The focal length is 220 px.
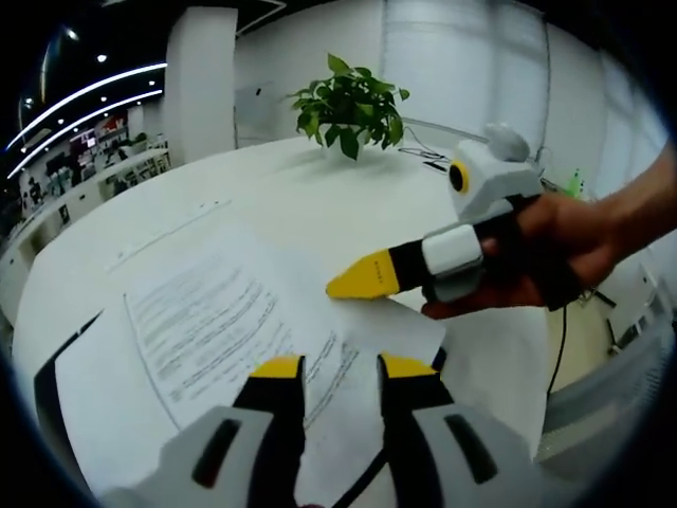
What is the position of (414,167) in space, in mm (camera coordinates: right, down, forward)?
(258, -305, 718)

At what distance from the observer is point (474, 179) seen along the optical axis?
135 mm

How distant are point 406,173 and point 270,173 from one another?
0.409 metres

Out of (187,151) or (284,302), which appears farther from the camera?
(187,151)

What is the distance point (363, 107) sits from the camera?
50.7 centimetres

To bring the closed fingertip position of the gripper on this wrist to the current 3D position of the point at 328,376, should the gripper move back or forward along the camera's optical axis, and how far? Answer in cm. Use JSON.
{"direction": "forward", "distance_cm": 3.2}

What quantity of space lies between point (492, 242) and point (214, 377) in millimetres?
216

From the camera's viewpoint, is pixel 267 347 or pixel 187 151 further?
pixel 187 151

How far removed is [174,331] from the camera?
0.513 feet

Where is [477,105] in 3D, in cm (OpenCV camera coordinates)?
(126.0, -137.5, 142.7)

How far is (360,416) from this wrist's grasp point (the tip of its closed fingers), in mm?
54

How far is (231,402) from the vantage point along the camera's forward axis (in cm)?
12.0

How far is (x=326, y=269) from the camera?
259 mm

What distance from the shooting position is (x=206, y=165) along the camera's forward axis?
0.680 metres

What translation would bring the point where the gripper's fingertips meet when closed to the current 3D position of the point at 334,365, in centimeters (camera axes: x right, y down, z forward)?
(-0.8, 2.6, 3.9)

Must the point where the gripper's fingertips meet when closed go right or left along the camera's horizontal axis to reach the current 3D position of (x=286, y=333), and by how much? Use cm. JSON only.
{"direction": "left", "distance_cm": 5.0}

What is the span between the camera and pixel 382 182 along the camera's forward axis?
21.24 inches

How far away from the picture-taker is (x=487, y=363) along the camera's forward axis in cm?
16.0

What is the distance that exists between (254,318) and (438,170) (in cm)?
80.2

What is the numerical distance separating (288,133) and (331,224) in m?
2.843

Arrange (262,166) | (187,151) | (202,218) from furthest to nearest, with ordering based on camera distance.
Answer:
(187,151)
(262,166)
(202,218)

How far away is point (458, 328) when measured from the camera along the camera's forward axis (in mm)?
195

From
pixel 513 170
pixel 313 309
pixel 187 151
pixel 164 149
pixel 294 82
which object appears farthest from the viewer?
pixel 294 82

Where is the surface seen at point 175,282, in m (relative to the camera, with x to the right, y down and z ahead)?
(-0.195, 0.033, 0.207)

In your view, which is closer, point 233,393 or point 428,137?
point 233,393

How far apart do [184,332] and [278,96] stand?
3.181 m

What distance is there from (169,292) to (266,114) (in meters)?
3.229
